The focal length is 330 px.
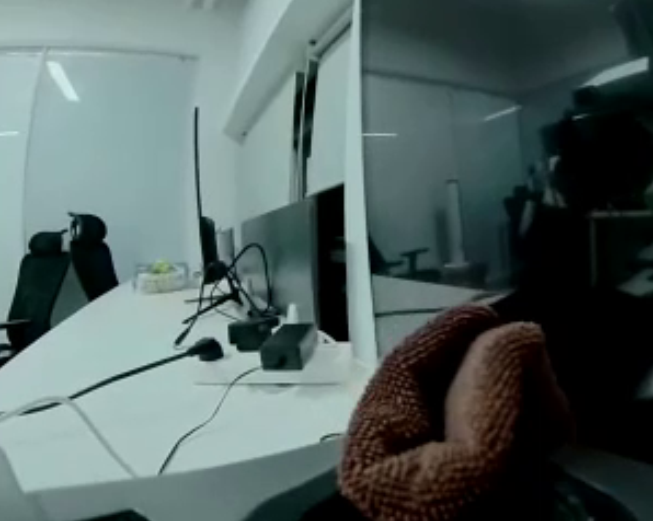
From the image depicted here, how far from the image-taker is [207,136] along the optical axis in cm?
260.7

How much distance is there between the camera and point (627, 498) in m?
0.042

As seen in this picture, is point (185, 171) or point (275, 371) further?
point (185, 171)

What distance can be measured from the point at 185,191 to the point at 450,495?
286.2 cm

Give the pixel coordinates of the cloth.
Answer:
[443, 427]

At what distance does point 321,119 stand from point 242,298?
0.718 m

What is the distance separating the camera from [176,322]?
33.62 inches

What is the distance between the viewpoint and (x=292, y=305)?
0.698 m

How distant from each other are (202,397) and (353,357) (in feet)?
0.783

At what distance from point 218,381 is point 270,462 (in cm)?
41.0

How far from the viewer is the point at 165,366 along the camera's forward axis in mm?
534

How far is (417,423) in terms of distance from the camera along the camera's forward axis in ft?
0.246

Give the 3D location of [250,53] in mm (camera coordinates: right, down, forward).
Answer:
(-524, -1218, 1910)

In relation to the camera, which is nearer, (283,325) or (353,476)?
(353,476)

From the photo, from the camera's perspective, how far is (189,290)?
4.825 feet

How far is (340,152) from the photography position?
109.4cm

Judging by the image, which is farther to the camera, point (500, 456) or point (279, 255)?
point (279, 255)

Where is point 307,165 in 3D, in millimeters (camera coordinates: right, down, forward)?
(-85, -380, 1360)
